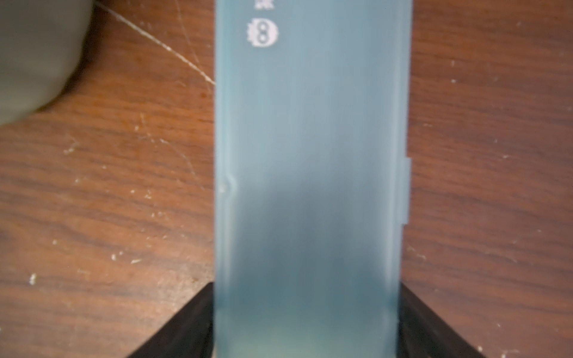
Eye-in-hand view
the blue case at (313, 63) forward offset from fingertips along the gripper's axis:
1 inch.
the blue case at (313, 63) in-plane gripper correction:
Right: 0 inches, up: 4 inches.
